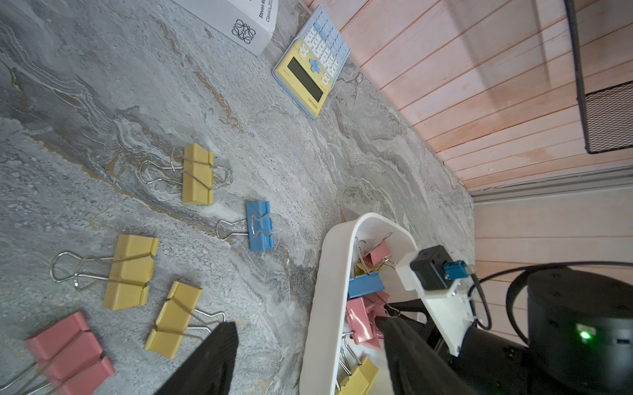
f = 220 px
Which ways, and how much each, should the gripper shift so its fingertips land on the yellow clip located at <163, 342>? Left: 0.117 metres, then down: 0.084 metres, then forward: 0.048 metres
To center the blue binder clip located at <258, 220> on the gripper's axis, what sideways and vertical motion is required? Left: 0.054 metres, then down: 0.031 metres
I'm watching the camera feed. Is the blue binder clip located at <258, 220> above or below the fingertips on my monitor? Above
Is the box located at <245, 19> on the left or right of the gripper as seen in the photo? Left
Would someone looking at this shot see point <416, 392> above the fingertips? No
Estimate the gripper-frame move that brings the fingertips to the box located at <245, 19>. Left: 0.068 metres, then up: 0.143 metres, then forward: 0.224 metres
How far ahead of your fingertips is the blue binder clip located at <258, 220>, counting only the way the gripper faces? Roughly 0.135 metres
